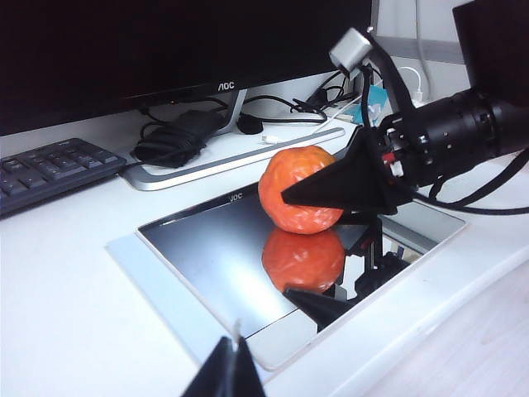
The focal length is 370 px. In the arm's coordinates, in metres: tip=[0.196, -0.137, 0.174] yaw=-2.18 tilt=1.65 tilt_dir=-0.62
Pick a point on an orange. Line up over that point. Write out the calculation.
Orange: at (285, 172)
Spot straight below the gripper: below the picture
Gap right in the picture ~ 0.019 m
Gap up in the picture ~ 0.218 m
Picture right, in the arm's axes = (cos(yaw), sin(yaw)) = (cos(-2.18), sin(-2.18)) = (-0.572, -0.820)
Picture up, in the arm's axes = (-sin(yaw), cos(yaw)) = (0.820, -0.572)
Move = gap right * picture right + gap up * picture up = 0.019 * (-0.572, -0.820) + 0.218 * (0.820, -0.572) = (0.168, -0.140) m
Goal = tip + move = (0.196, -0.137) + (0.168, -0.140) = (0.364, -0.277) m
Length of the move = sqrt(0.168**2 + (-0.140)**2) = 0.219 m
Lined up before the move (within 0.02 m)? 0.219 >= 0.02, so no
